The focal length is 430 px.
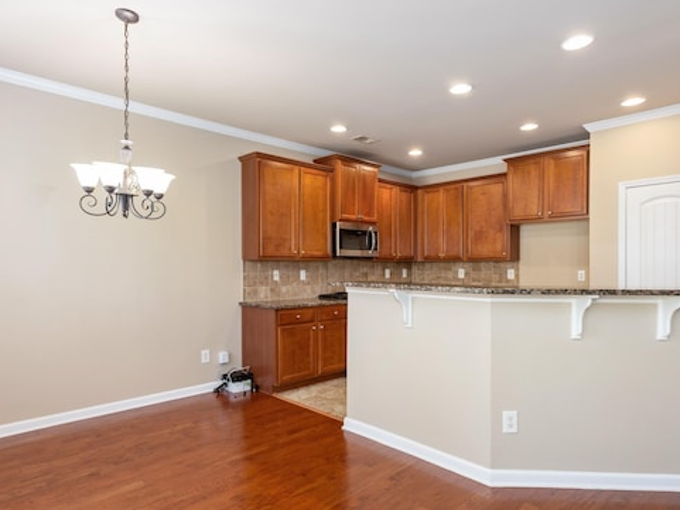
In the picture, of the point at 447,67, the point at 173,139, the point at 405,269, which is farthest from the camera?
the point at 405,269

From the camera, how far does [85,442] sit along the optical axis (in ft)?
9.98

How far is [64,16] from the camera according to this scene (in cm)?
249

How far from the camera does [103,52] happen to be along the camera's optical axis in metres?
2.91

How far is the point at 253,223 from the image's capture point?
450cm

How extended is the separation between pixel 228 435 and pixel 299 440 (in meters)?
0.55

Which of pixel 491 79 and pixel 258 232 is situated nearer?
pixel 491 79

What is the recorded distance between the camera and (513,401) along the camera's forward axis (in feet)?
8.40

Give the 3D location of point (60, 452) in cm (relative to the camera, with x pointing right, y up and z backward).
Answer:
(-196, -138, -287)

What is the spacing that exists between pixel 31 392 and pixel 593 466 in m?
3.98

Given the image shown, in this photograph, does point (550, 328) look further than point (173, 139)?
No

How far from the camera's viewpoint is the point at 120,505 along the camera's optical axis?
7.40 feet

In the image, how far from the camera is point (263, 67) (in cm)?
314

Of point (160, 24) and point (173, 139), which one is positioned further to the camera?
point (173, 139)

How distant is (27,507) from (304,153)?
4252 mm

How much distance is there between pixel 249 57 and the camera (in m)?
2.98

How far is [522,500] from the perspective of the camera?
235 cm

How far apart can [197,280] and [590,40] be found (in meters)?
3.72

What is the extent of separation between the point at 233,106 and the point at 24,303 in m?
2.37

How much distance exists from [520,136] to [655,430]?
132 inches

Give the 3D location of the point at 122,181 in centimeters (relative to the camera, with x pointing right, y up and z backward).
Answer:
(-130, 44, -254)

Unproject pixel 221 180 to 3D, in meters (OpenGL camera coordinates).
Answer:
(-1.25, 0.78, -4.49)

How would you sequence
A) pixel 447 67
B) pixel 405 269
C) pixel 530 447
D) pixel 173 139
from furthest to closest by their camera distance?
1. pixel 405 269
2. pixel 173 139
3. pixel 447 67
4. pixel 530 447
